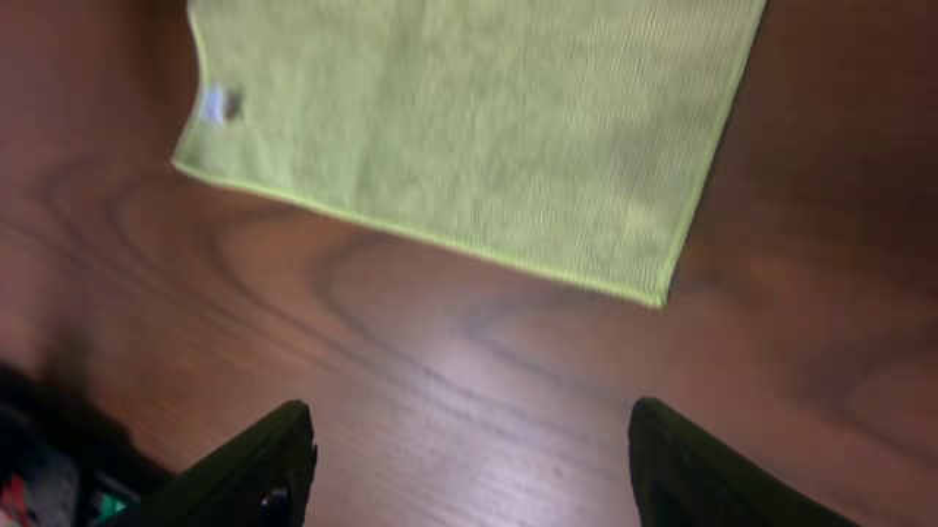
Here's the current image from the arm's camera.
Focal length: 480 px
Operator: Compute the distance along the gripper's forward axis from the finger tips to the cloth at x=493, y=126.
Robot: Roughly 15.9 centimetres.
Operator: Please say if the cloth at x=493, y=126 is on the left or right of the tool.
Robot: Right.
